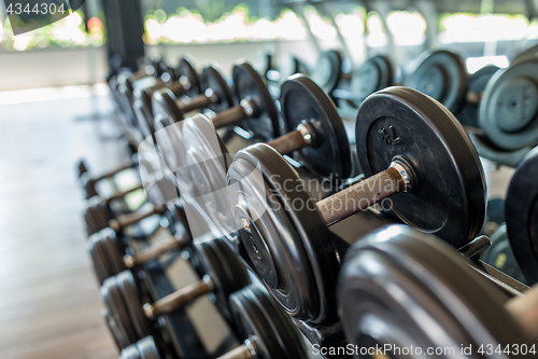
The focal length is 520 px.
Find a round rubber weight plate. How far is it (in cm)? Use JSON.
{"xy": [420, 297], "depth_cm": 40.8}
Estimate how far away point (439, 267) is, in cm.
42.1
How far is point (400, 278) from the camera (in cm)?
41.9
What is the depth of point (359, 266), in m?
0.454
